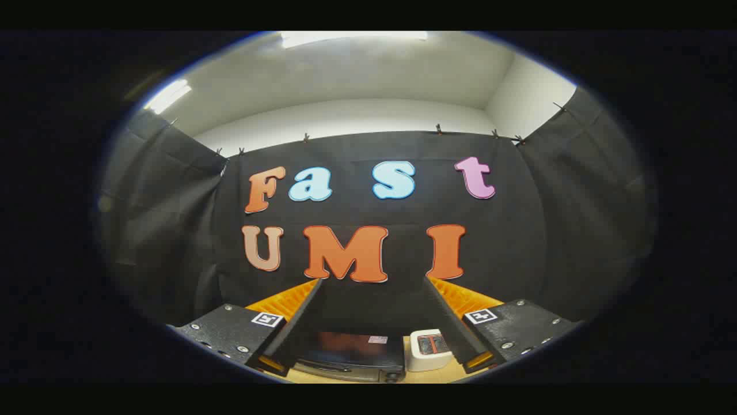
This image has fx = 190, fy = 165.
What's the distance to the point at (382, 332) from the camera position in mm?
The depth is 620 millimetres.
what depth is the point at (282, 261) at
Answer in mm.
Roughly 751 millimetres from the viewpoint.
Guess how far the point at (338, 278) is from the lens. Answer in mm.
It's about 700 millimetres away.
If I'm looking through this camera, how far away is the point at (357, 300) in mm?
670 millimetres, roughly.
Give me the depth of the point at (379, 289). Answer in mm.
The camera is 674 millimetres from the point at (379, 289).
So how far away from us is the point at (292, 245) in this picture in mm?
765 millimetres, roughly.
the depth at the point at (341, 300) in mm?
674 millimetres or so.
